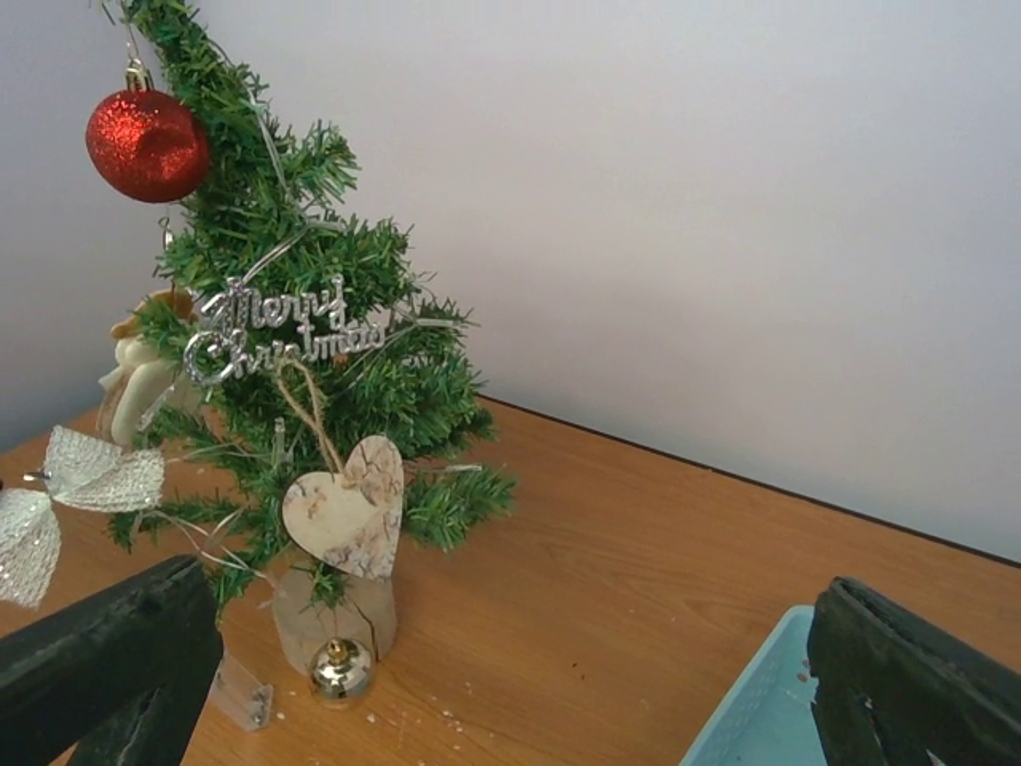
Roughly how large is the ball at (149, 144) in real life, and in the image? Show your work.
True size ~ 4.7 cm
Edges: (110, 183), (186, 108)
Size in the image = sqrt((186 - 110)**2 + (183 - 108)**2) = 107 px
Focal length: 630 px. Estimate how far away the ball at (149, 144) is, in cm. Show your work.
Distance = focal length * true size / size in the image = 630 * 4.7 / 107 = 27.7 cm
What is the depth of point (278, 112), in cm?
80.1
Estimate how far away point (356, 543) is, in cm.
32.8
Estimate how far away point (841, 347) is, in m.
0.61
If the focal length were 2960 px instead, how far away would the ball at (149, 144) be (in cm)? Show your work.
Distance = focal length * true size / size in the image = 2960 * 4.7 / 107 = 130.0 cm
